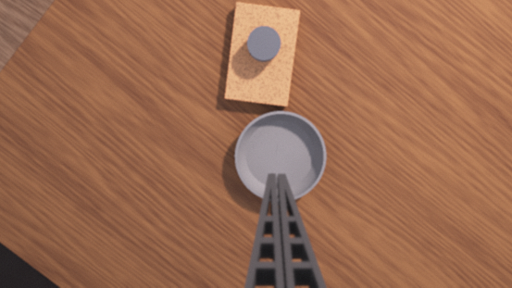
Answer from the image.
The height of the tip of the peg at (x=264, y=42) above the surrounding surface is 2.1 centimeters.
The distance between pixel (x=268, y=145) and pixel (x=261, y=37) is 11.3 centimeters.
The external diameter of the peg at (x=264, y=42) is 3.2 centimeters.
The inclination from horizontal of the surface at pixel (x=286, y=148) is 0°.
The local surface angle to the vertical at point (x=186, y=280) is 90°.
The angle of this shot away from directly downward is 8°.
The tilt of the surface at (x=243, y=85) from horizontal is 0°.
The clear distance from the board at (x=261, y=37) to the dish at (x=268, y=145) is 0.6 centimeters.
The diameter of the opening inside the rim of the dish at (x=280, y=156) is 8.8 centimeters.
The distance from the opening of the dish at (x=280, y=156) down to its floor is 1.5 centimeters.
